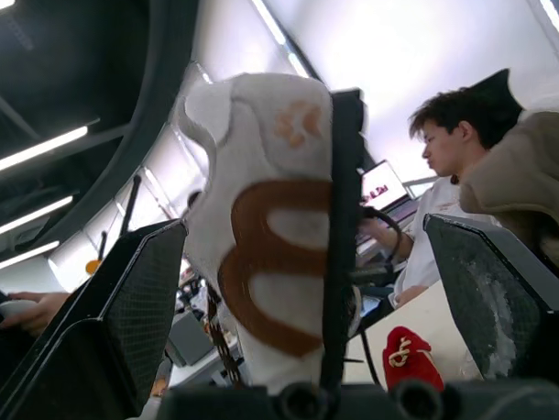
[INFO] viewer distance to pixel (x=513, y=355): 67 millimeters
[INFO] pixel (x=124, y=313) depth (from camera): 67 millimeters
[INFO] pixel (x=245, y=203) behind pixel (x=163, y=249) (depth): 37 millimeters
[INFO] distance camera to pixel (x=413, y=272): 1082 millimeters
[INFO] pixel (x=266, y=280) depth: 123 millimeters
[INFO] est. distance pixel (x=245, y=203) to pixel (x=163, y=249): 43 millimeters
